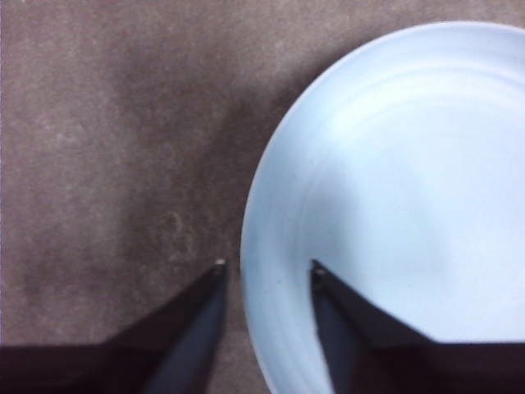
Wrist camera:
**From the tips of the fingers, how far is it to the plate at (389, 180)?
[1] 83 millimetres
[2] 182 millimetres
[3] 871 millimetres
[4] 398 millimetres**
1

